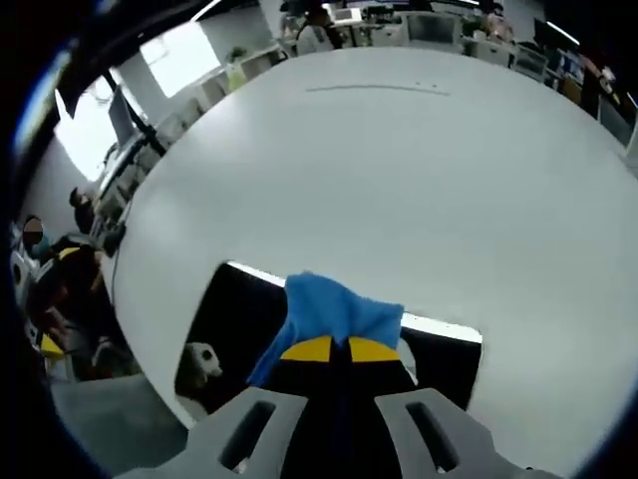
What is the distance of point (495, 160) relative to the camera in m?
0.177

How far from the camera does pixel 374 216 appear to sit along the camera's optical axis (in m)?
0.176

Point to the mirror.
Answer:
(224, 319)

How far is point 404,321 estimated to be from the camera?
4.93 inches

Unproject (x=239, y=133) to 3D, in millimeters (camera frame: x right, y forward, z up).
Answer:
(-174, 341, 214)

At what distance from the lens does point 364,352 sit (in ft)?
0.290

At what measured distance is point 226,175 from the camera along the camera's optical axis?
26.9 centimetres

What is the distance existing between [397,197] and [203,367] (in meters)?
0.231

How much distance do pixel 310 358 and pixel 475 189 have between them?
0.200 meters

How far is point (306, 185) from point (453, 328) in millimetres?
187

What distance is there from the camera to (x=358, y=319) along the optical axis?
0.371ft

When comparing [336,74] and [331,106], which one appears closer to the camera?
[331,106]

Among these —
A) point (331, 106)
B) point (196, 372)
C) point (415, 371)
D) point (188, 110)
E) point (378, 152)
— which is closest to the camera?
point (415, 371)

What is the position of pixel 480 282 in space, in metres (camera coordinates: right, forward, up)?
(0.113, 0.126, -0.029)

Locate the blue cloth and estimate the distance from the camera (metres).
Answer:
(334, 310), 0.118 metres

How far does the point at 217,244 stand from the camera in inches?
8.02

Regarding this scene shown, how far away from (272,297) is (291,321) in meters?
0.039

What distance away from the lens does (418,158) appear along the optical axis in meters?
0.200

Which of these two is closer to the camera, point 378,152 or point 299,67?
point 378,152
